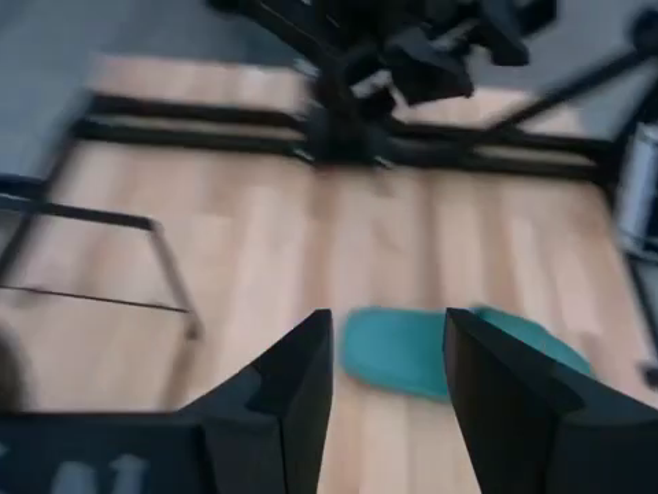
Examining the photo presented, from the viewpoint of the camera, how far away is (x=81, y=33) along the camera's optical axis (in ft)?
7.155

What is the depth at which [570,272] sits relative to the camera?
0.527m

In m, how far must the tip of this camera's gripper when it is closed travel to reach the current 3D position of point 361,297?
0.395

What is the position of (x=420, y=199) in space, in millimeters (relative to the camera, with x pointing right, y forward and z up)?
(121, 581, 62)

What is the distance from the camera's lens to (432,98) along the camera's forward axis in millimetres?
365

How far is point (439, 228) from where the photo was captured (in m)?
0.557

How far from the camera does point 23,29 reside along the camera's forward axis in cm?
216.7

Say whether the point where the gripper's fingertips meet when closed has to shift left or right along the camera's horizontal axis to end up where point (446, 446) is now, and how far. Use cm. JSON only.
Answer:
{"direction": "right", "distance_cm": 9.7}

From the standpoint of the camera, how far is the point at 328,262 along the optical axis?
0.524m

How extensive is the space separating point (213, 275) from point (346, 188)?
0.667 ft

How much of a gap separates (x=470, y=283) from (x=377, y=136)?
0.230m

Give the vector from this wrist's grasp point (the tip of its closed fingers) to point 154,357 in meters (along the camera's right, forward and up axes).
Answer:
(-0.175, 0.303, -0.081)

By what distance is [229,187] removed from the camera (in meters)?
0.582

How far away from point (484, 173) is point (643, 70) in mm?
212

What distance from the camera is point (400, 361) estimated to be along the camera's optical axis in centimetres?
43.2

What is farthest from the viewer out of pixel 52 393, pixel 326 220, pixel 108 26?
pixel 108 26

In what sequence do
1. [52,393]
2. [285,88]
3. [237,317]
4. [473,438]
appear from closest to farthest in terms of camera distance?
[473,438], [52,393], [237,317], [285,88]

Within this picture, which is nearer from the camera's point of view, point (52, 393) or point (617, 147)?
point (52, 393)

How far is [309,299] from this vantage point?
1.631 feet

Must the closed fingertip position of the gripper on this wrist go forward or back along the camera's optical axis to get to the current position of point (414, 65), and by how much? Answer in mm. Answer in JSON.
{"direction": "forward", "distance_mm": 238}

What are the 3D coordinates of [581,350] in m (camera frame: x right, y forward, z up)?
(0.280, 0.474, -0.115)

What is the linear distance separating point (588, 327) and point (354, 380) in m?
0.278

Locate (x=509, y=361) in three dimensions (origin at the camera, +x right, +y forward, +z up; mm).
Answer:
(31, 74, -19)

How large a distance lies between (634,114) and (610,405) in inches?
23.70

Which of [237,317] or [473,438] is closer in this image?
[473,438]

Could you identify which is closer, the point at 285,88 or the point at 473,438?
the point at 473,438
